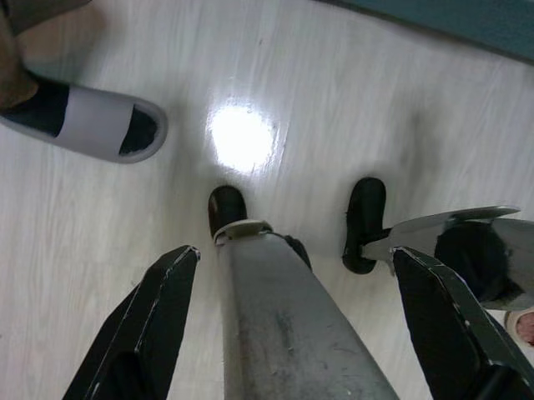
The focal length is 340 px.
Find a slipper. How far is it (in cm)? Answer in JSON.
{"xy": [104, 125], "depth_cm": 52.3}
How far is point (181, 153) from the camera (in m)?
0.588
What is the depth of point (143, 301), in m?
0.079
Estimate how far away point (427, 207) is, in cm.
68.4
